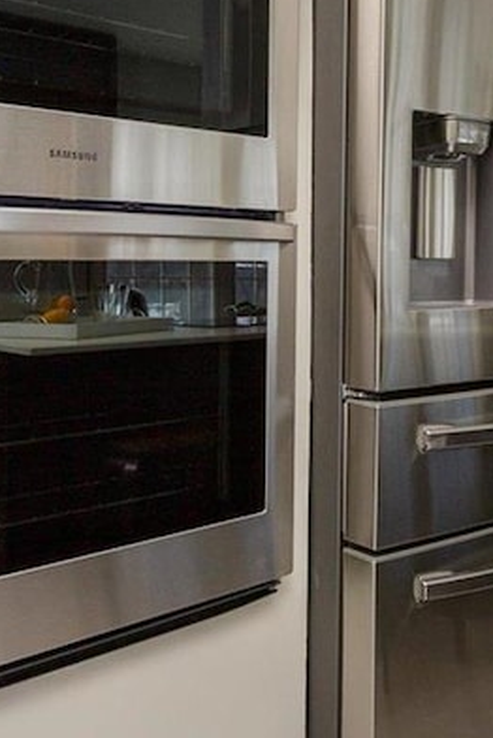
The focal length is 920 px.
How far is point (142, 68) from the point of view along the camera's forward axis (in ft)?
4.20

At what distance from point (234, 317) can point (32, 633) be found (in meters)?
0.53

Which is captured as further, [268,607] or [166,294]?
[268,607]

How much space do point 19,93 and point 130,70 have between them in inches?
6.9

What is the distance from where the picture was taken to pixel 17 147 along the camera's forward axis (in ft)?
3.85

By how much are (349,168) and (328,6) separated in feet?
0.95

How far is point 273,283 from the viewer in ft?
4.91

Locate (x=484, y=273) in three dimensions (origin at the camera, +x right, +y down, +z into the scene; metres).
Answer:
(0.45, -0.18, 1.69)

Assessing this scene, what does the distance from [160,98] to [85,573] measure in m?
0.67

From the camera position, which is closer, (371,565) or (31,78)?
(31,78)

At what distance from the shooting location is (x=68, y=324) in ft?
4.13

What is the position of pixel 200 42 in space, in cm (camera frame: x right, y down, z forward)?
(-7, -49, 134)

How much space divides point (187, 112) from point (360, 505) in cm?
71

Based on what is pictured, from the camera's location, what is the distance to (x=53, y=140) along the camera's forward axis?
1206 millimetres

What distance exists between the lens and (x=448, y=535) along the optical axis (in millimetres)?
1643

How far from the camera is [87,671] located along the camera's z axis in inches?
55.1

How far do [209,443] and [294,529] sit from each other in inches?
10.2

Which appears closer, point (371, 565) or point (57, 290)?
point (57, 290)

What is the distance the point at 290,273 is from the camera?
1529 mm

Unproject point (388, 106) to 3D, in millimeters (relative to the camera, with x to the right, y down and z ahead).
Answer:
(234, -434, 1464)

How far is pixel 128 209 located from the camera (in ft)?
4.27
